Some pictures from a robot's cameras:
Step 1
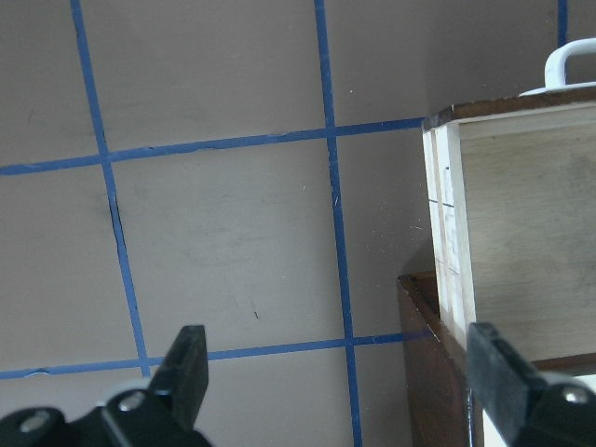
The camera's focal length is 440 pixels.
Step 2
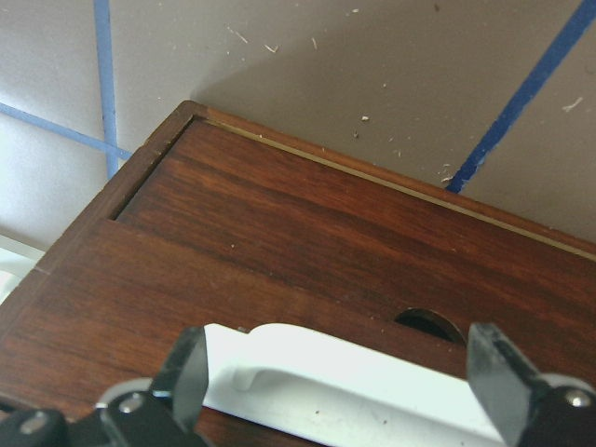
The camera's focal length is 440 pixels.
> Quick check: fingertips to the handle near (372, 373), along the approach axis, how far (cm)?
0.7 centimetres
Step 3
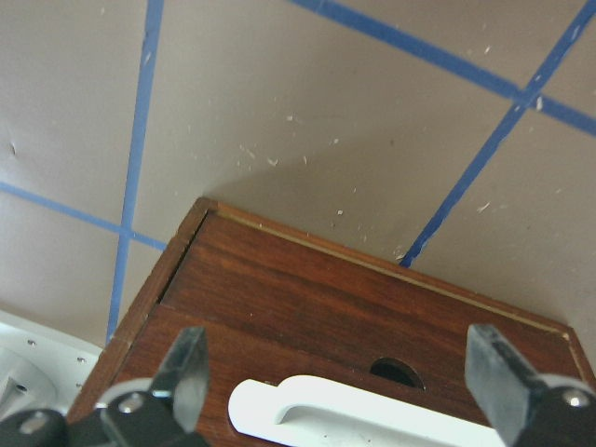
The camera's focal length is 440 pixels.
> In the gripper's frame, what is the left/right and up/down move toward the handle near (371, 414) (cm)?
Right by 2.2 centimetres and down by 7.5 centimetres
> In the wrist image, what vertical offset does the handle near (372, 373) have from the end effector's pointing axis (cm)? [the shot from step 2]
Down by 2.2 centimetres
